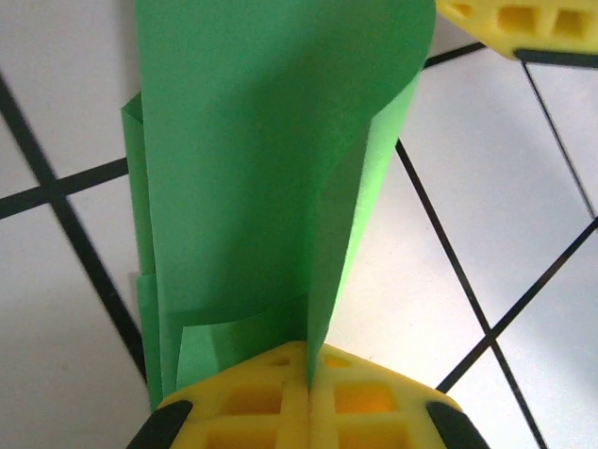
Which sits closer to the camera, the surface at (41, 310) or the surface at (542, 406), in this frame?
surface at (41, 310)
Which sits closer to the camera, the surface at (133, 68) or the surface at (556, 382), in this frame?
surface at (133, 68)
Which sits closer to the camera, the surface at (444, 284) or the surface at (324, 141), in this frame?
surface at (324, 141)
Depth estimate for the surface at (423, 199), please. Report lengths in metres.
0.131
